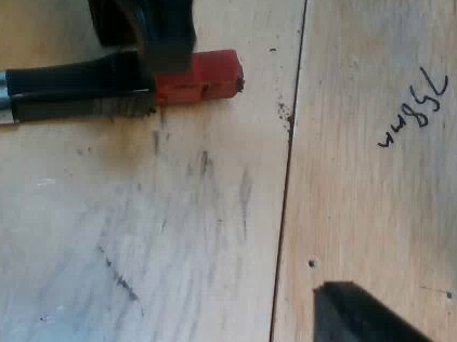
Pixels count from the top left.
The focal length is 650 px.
Depth reading at the dark handle seen at (107,86) (mm)? -> 323 millimetres
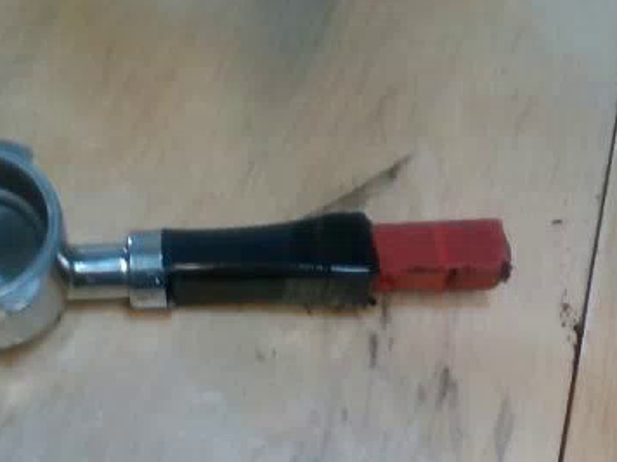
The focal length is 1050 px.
Depth reading at the dark handle (mm)? -> 347 millimetres
